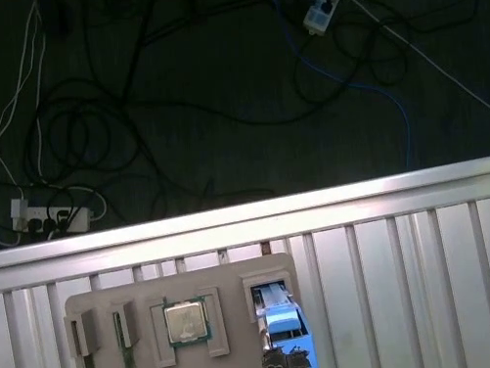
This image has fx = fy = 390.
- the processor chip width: 3 cm
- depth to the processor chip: 33 cm
